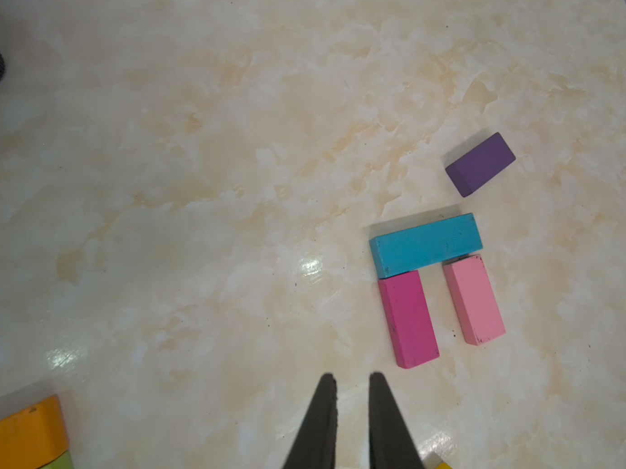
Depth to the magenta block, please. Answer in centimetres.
21.9 cm from the camera.
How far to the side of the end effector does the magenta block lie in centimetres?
Looks like 3.8 cm right.
